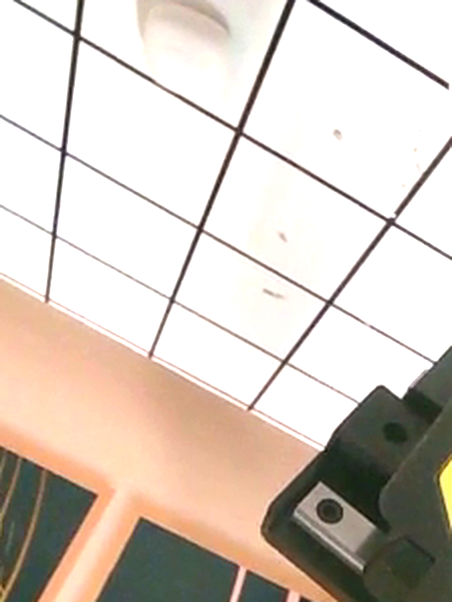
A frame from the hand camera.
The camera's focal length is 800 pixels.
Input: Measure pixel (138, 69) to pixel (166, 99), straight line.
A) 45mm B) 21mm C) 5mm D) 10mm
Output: B) 21mm
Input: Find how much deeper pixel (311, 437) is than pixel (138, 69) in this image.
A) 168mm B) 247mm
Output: B) 247mm
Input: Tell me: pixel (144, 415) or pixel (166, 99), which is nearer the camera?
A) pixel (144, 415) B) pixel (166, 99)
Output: B) pixel (166, 99)
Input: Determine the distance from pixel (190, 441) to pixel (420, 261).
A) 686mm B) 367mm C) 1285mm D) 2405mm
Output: B) 367mm
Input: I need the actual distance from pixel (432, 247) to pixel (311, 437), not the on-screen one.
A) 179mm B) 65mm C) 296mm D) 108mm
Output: C) 296mm
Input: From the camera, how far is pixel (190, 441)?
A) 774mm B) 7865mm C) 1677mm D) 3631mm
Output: A) 774mm
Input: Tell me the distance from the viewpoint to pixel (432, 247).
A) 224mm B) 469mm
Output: B) 469mm
